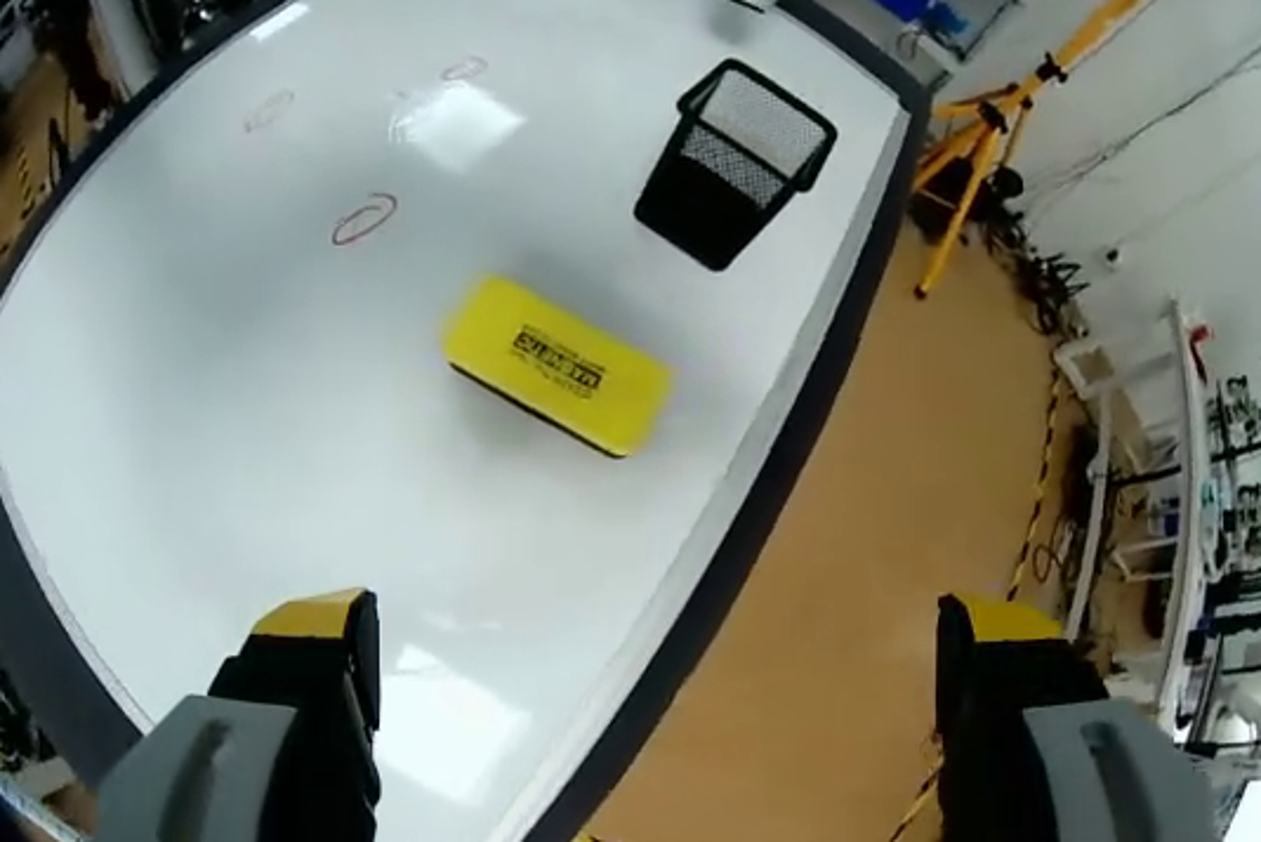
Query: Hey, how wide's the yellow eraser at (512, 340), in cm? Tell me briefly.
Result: I'd put it at 5.2 cm.
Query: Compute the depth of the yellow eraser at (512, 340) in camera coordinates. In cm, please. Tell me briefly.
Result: 23.1 cm, roughly.
